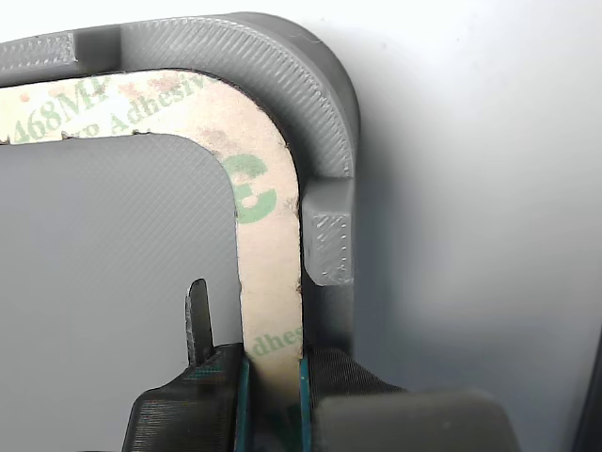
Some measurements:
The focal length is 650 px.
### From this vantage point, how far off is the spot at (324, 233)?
0.099 metres

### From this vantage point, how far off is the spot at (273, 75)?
0.109 metres

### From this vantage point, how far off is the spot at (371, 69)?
0.161 metres

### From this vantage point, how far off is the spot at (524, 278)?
0.178 metres

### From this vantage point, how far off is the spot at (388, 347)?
0.190 metres

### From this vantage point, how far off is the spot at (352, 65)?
0.161 metres

